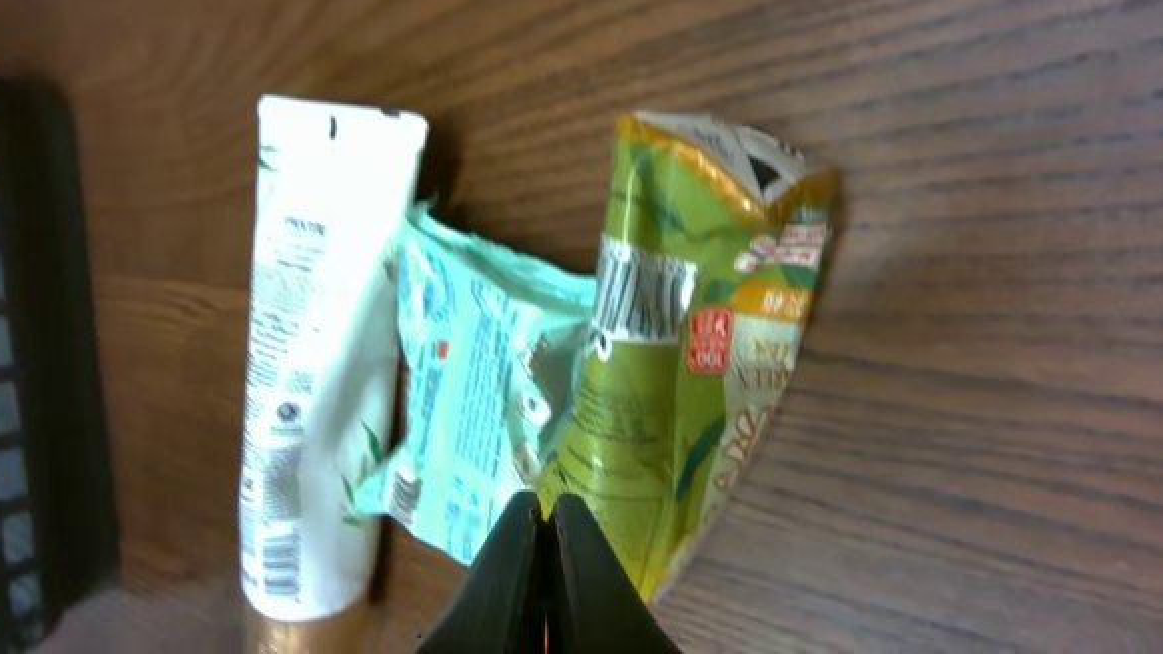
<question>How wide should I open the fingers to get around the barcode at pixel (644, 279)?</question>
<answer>Roughly 0.7 inches.</answer>
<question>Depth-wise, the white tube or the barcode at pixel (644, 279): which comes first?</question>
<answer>The barcode is closer.</answer>
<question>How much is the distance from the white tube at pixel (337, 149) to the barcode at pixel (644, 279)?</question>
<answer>Estimated: 5.2 inches.</answer>
